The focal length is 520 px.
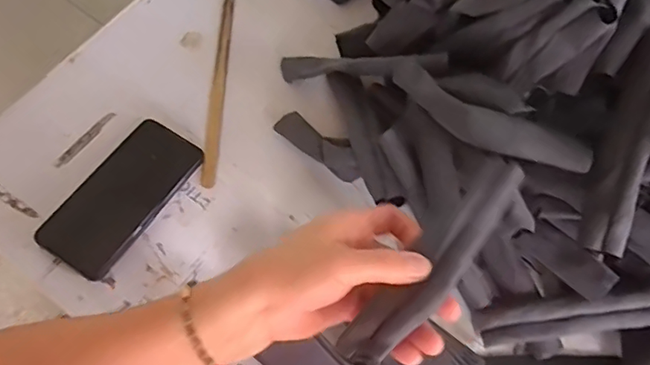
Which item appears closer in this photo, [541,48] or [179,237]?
[541,48]

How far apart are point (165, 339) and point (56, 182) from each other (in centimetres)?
28.5

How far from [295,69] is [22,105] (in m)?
0.291

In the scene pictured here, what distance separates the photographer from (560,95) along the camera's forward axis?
46.5 cm

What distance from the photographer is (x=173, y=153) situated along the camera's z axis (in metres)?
0.533

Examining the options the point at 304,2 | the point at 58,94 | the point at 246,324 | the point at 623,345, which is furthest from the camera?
the point at 304,2

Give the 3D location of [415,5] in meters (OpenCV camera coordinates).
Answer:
(0.090, -0.176, 0.523)

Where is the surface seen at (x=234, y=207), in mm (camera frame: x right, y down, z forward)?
(-93, 25, 532)

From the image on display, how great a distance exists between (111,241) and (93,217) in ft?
0.103

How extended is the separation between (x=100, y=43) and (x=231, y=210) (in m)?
0.245

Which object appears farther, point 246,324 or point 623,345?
point 623,345

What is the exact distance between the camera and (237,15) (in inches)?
24.56

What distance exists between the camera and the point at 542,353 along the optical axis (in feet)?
1.542

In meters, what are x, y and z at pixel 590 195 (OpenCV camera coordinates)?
(0.209, 0.010, 0.411)

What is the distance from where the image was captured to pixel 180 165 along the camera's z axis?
530 mm

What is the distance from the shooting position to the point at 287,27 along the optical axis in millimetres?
626

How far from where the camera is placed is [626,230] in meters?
0.389

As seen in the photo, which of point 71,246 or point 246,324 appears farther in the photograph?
point 71,246

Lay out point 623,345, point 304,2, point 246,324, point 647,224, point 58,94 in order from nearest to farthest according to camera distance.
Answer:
1. point 246,324
2. point 647,224
3. point 623,345
4. point 58,94
5. point 304,2

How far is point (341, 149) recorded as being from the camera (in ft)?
1.696

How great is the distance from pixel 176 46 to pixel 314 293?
39.7 cm

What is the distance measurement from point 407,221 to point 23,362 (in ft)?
0.859

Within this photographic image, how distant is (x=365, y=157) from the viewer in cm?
51.3
